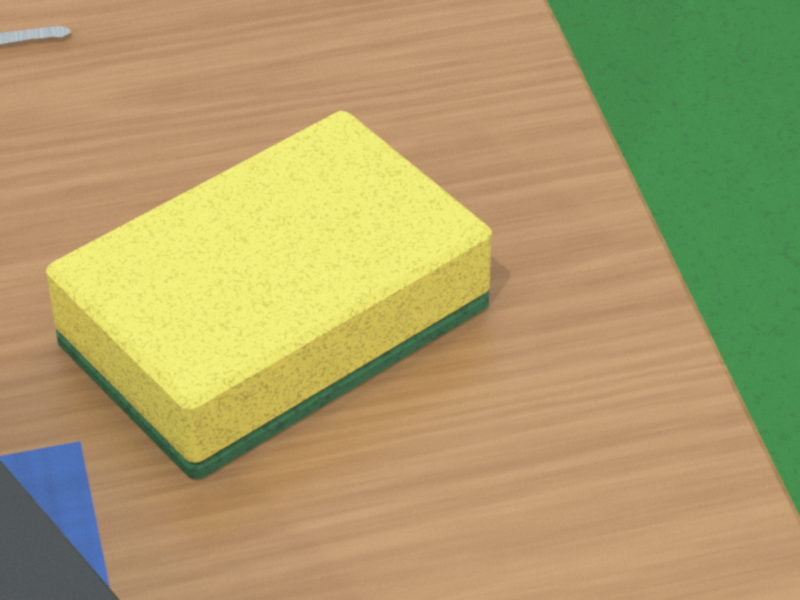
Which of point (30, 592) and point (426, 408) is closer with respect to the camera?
point (30, 592)

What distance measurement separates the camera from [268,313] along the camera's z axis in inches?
24.27

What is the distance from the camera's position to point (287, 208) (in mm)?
645

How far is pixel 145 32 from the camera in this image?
749 millimetres

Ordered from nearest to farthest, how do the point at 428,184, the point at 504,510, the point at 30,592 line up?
1. the point at 30,592
2. the point at 504,510
3. the point at 428,184

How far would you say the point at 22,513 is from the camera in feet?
1.790

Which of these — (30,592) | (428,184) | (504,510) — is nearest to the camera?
(30,592)

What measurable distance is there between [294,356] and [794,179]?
1186 mm

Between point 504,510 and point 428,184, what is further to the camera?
point 428,184

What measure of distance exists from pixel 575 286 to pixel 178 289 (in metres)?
0.119

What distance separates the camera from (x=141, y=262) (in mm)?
630

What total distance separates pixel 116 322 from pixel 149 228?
37mm

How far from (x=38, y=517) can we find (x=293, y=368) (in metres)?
0.096

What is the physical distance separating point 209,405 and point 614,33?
1.313 meters

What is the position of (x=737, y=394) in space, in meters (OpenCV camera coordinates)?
(0.093, 0.026, 0.639)

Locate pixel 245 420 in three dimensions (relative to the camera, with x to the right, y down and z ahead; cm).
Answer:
(-4.1, 3.2, 61.3)

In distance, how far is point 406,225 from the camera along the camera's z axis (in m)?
0.640

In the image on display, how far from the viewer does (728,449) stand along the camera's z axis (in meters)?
0.624

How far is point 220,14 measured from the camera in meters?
0.756

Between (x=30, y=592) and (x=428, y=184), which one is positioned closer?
(x=30, y=592)

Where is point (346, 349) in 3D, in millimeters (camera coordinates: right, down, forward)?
(-14, 13, 625)

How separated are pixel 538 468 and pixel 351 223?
0.283 feet

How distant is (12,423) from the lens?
63.1 cm
